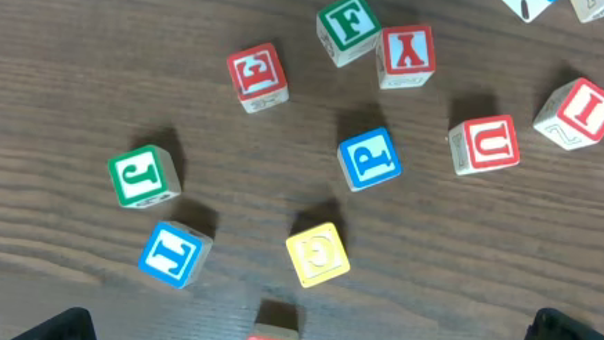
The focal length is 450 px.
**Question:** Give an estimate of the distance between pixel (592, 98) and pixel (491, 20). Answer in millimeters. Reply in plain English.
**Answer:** roughly 84 mm

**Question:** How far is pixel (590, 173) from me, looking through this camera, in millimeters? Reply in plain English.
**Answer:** Roughly 292 mm.

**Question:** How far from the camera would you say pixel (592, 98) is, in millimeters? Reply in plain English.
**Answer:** It's 266 mm away.

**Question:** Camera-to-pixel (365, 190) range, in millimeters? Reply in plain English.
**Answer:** Estimated at 293 mm.

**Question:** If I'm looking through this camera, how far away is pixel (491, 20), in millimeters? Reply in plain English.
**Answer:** Roughly 304 mm from the viewpoint.

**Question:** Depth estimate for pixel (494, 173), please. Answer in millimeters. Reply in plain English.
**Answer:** 293 mm, roughly.

